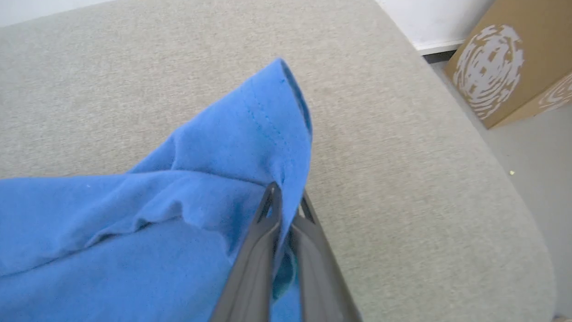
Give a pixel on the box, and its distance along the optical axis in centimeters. column 508, row 63, 52.6 cm
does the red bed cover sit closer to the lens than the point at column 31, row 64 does I don't see the red bed cover anywhere in the frame.
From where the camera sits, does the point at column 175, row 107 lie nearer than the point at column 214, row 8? yep
